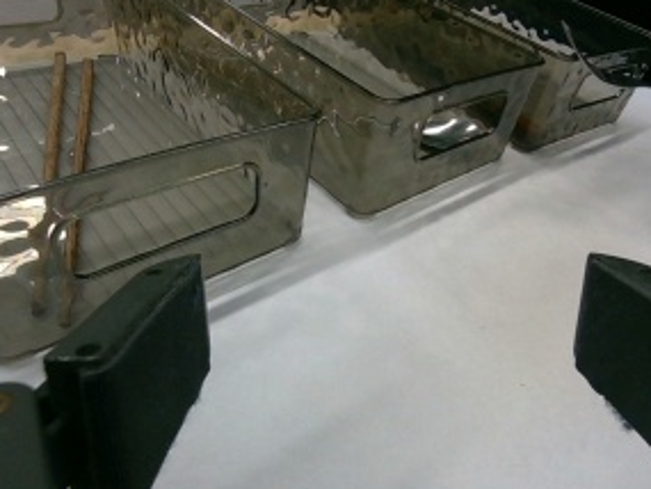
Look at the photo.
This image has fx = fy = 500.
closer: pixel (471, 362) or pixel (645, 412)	pixel (645, 412)
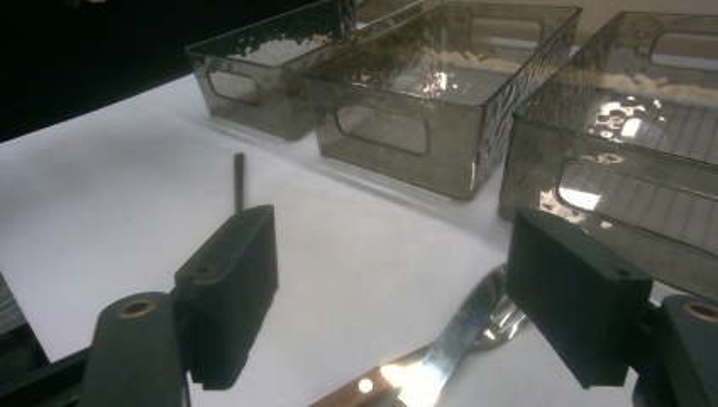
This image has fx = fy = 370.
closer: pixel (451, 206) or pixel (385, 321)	pixel (385, 321)
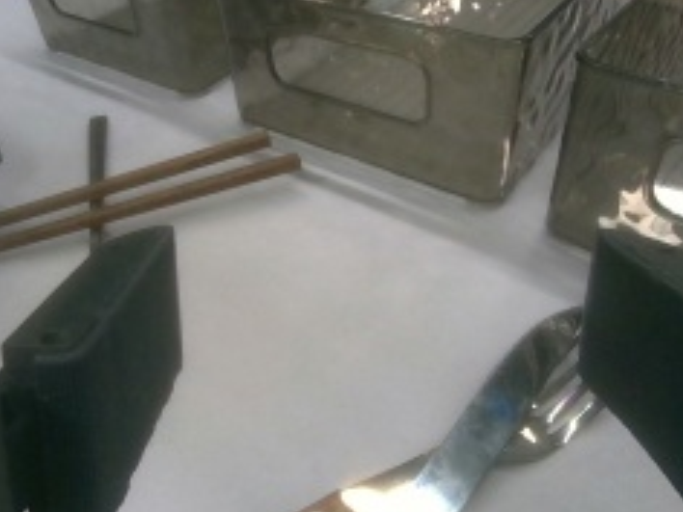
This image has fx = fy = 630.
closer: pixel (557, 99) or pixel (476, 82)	pixel (476, 82)
